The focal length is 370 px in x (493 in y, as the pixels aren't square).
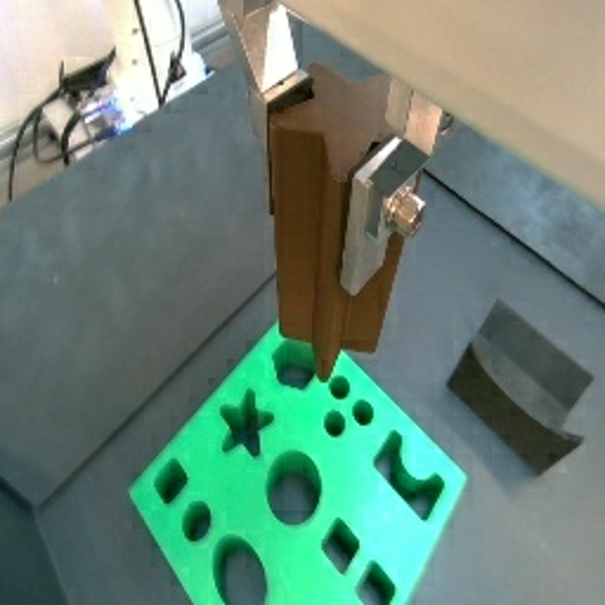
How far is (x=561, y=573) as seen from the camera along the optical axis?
1.196 feet

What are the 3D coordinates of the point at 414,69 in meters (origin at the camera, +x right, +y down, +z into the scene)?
(0.024, -0.035, 0.073)

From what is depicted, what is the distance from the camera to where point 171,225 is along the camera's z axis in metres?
0.447

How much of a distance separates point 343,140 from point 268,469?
0.291 metres

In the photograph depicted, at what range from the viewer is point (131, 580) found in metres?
0.361

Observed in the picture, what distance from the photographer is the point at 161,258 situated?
0.442 metres

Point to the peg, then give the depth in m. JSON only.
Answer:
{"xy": [322, 225], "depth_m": 0.132}

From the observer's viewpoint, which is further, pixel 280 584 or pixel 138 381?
pixel 138 381

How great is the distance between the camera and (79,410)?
0.400m

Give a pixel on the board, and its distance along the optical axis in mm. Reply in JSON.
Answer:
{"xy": [303, 497], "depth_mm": 386}

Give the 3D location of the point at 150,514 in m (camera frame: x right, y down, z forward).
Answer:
(-0.135, 0.146, 0.342)

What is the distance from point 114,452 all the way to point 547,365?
515 mm

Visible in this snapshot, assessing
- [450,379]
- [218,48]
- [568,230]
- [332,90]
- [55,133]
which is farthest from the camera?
[218,48]

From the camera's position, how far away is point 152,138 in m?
0.427

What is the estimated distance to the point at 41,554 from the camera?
36.2cm

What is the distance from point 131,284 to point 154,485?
17.2 centimetres

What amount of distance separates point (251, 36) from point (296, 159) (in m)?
0.032

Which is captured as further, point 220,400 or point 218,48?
point 218,48

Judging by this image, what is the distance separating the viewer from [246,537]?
0.333 m
